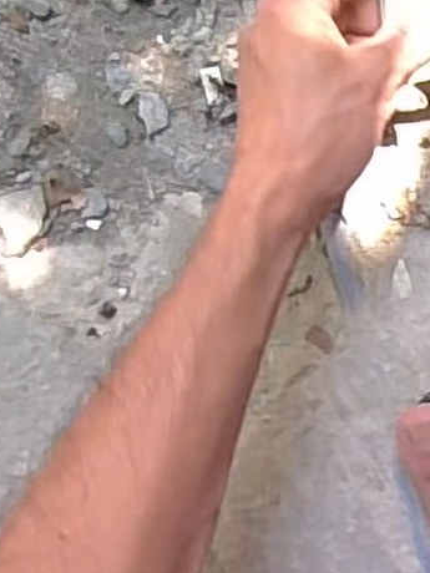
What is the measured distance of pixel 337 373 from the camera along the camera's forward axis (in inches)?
19.15

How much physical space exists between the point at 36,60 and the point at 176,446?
28.9cm

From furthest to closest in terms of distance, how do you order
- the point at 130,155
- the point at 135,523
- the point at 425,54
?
the point at 130,155 > the point at 425,54 > the point at 135,523

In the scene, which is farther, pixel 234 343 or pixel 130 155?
pixel 130 155

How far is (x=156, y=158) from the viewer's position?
503mm

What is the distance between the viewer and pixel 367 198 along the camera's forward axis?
0.459m

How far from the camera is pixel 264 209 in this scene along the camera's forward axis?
13.05 inches

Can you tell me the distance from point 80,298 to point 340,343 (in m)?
0.154

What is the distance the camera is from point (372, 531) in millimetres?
504

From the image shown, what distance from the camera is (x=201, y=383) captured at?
31.6cm

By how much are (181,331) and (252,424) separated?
7.76 inches

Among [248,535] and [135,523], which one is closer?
[135,523]

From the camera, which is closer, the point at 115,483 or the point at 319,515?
the point at 115,483

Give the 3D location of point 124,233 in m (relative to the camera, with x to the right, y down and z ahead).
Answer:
(-0.053, -0.032, 0.510)

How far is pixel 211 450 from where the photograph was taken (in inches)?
12.48

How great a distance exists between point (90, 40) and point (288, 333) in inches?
8.20

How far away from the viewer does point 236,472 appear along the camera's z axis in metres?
0.512

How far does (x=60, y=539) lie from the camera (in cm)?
29.4

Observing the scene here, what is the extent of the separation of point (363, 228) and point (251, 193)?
14.5cm

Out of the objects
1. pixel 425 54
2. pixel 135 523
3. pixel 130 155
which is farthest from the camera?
pixel 130 155

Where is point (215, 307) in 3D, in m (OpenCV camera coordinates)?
(0.000, 0.007, 0.321)

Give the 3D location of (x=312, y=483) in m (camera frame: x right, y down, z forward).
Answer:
(0.057, 0.111, 0.504)

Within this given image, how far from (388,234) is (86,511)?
9.19 inches
